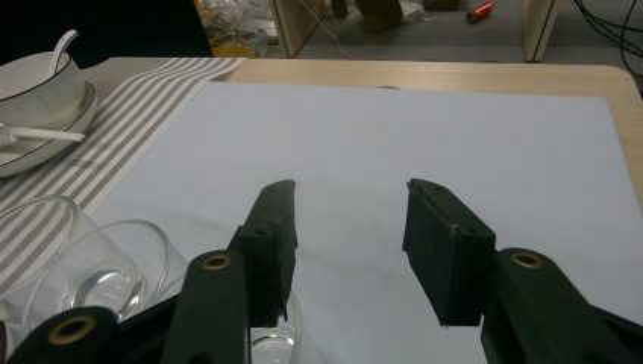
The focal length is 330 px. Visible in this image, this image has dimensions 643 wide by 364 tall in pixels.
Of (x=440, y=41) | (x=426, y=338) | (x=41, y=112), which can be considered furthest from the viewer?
(x=440, y=41)

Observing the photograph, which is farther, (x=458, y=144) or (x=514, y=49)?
(x=514, y=49)

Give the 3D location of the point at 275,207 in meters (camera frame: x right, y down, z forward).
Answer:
(-0.012, 0.006, 0.086)

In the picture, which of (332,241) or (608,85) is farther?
(608,85)

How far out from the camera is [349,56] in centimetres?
178.7

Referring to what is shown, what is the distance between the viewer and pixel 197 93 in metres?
0.437

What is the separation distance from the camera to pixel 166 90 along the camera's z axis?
0.456 m

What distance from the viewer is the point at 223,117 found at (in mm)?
389

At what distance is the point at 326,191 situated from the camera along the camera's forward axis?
0.946ft

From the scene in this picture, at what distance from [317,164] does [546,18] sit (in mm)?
1559

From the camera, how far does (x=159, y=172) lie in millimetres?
344

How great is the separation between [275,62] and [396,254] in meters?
0.372

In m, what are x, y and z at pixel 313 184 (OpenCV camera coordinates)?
(-0.007, 0.001, 0.296)

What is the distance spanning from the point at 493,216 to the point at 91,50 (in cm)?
130.8

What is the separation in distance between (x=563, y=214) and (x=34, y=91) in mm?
525

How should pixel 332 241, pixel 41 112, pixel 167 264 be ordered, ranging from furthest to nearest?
pixel 41 112 → pixel 332 241 → pixel 167 264

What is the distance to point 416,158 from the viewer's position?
0.968 feet

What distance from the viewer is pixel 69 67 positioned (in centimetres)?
39.3

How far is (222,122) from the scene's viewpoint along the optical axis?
38.4 cm

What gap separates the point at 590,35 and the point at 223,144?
1.899 metres

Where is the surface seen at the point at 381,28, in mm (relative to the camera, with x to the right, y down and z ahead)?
(348, -897, 1906)

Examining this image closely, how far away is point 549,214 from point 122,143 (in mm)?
436

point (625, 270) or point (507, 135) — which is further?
point (507, 135)
